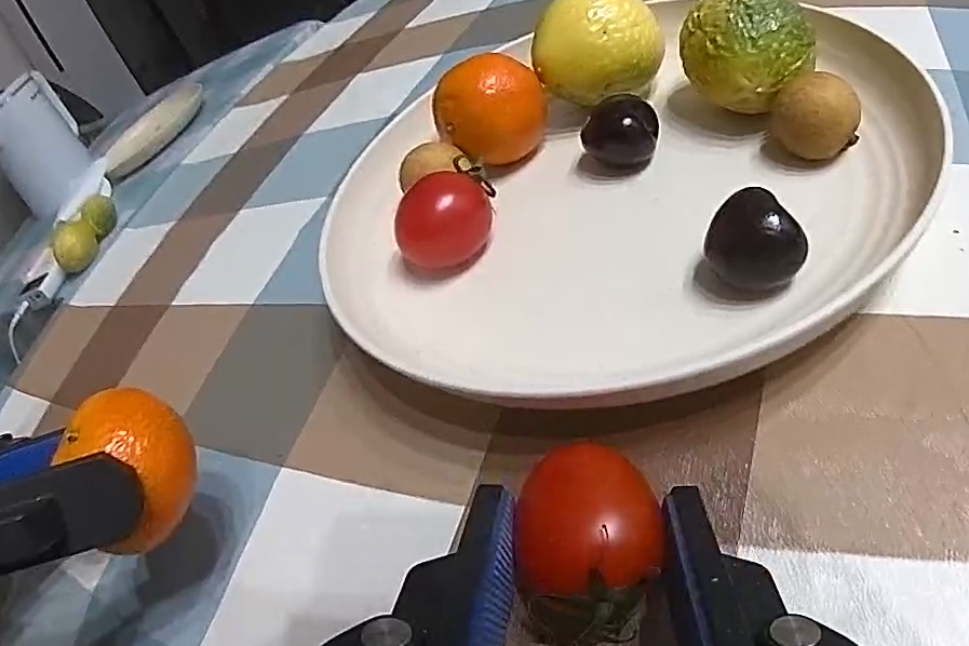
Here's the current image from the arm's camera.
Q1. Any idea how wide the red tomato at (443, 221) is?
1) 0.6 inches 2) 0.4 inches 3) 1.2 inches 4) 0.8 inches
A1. 3

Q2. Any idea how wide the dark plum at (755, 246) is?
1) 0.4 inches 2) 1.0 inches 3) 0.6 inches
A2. 2

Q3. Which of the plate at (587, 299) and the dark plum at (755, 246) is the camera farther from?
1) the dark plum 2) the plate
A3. 2

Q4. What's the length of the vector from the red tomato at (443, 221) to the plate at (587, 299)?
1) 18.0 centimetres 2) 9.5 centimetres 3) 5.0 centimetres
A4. 3

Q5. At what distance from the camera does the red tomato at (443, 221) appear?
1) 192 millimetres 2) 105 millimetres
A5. 1

